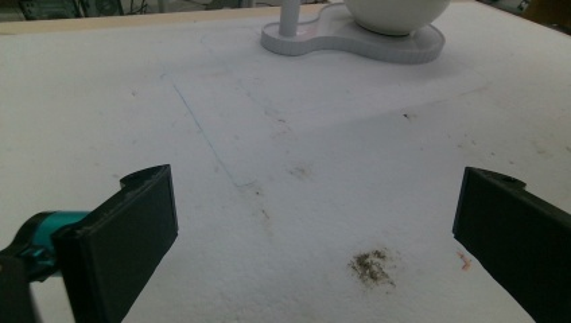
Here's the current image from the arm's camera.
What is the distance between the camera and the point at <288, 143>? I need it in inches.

8.6 inches

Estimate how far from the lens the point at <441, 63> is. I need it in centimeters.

36.9 centimeters

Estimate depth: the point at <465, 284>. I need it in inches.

6.0 inches

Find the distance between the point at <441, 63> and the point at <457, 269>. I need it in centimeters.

29.8 centimeters

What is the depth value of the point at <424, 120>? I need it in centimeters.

26.9 centimeters

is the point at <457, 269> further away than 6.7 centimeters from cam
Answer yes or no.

yes

